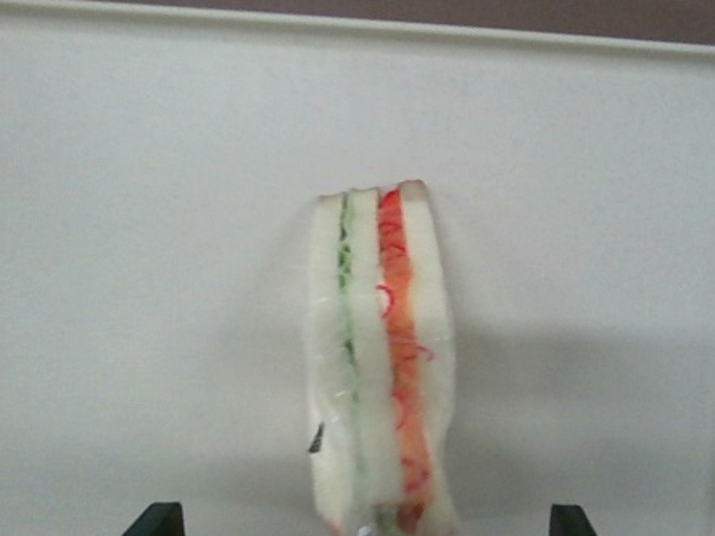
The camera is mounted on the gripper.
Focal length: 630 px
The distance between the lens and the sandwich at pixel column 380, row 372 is 23 cm.
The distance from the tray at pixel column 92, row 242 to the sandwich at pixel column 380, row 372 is 14 cm.
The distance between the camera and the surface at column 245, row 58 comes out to 27 cm.
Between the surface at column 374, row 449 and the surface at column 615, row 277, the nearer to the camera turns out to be the surface at column 374, row 449.
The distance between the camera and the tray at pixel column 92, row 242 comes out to 28 cm.
